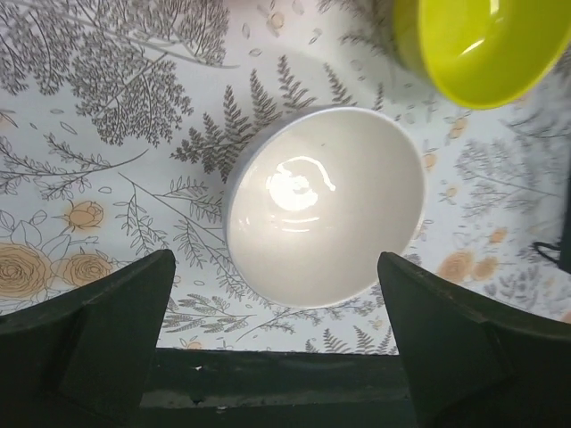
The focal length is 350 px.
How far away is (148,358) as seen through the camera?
0.405 feet

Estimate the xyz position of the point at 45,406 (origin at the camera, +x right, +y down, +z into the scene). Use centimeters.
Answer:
(-4.8, 3.9, 7.1)

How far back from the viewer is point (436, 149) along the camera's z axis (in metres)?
0.27

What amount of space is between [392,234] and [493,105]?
0.10 meters

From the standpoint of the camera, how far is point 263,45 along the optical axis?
0.20 m

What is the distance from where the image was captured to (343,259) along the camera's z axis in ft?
0.76

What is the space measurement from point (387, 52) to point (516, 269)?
0.942 ft

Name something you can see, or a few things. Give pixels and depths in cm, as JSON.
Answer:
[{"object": "white bowl", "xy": [326, 205], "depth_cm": 24.9}]

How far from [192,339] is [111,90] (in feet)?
0.61

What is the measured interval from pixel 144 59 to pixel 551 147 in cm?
34.2

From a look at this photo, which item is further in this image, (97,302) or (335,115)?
(335,115)

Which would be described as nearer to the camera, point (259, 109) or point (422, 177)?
point (422, 177)

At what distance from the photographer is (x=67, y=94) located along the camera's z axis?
0.18m

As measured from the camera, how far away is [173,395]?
294 mm

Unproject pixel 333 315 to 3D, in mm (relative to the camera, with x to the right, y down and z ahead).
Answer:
(49, 87, 312)

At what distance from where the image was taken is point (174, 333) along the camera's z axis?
26.6 cm

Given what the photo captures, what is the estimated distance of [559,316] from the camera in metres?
0.45

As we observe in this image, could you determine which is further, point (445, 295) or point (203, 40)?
point (203, 40)
